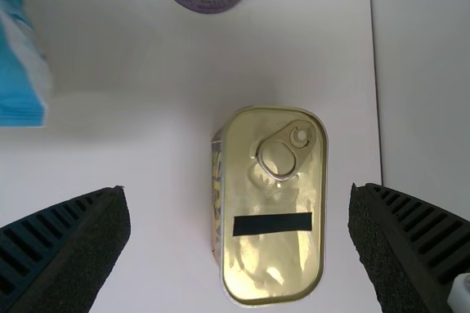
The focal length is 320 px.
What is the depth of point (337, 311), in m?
0.23
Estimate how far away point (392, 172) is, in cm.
22.8
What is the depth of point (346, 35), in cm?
21.9
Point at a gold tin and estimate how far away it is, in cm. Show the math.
Pixel: (274, 191)
Opposite edges: (269, 107), (269, 303)
Size in the image = 303 - 107 = 196 px
True size ≈ 9.2 cm
Depth = focal length × true size / size in the image = 320 × 9.2 / 196 = 15.0 cm
